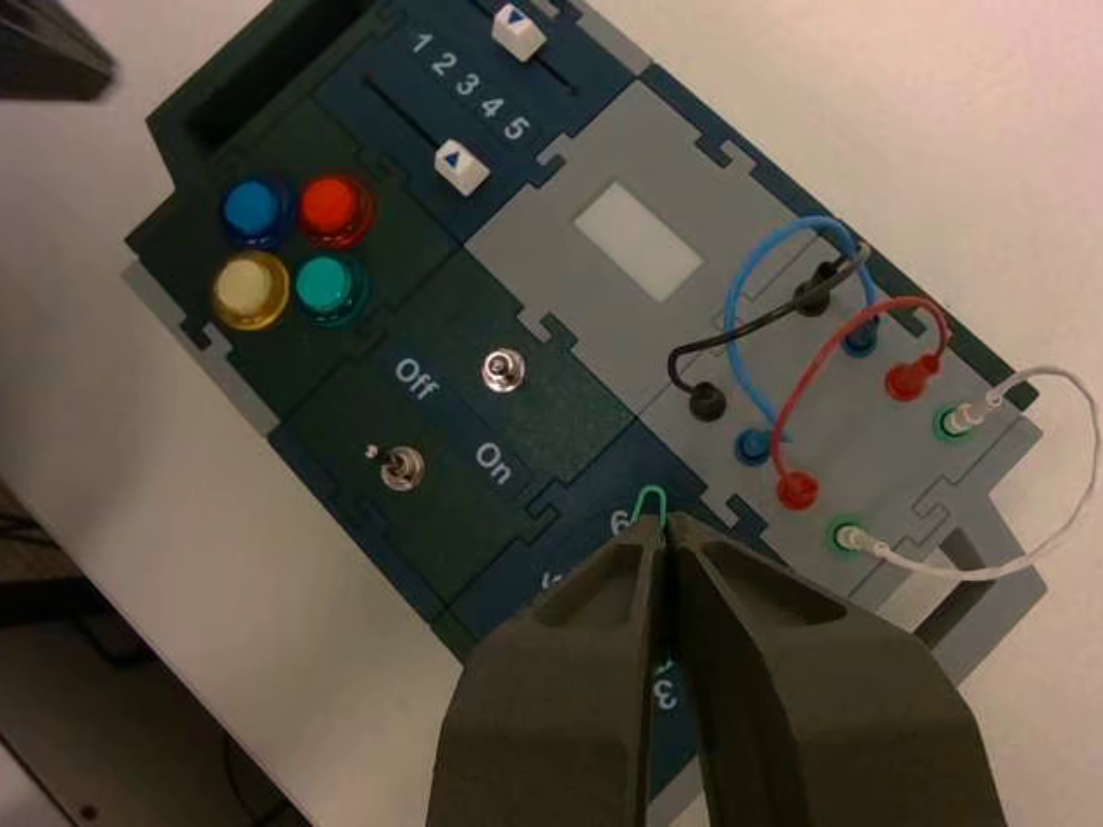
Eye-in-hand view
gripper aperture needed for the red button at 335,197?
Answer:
Approximately 1.1 inches.
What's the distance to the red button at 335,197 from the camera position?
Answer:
Approximately 11.5 inches.
